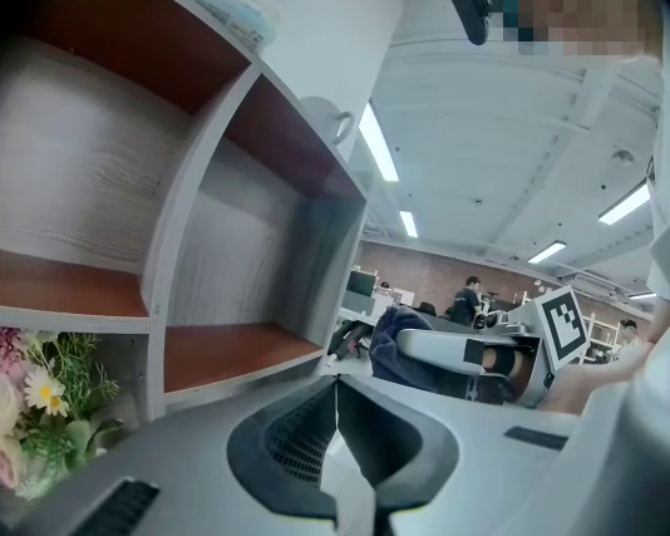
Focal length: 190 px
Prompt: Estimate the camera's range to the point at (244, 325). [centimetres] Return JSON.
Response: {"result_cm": 30.6}

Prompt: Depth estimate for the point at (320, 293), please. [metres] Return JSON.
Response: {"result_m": 0.345}

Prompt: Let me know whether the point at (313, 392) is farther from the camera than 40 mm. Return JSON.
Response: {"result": true}

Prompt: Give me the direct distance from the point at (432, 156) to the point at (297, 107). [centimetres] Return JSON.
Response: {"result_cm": 260.5}

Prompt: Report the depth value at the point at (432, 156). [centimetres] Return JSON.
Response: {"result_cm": 205.1}

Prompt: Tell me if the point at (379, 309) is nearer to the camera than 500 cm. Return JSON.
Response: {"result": true}

